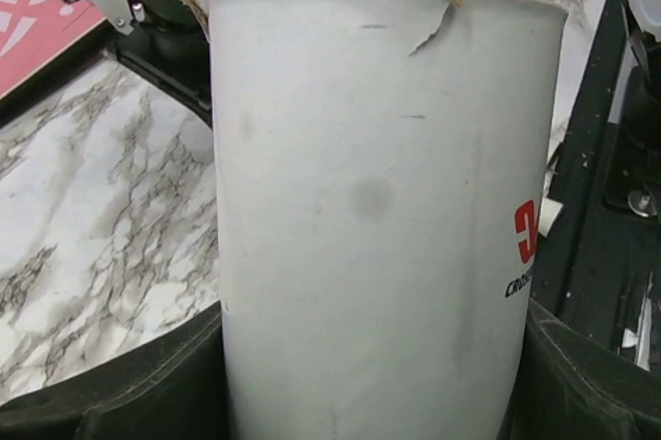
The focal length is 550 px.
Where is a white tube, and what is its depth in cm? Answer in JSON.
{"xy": [385, 106], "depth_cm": 7.6}
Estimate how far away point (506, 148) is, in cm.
8.5
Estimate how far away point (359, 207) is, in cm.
8.0
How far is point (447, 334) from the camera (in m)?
0.088
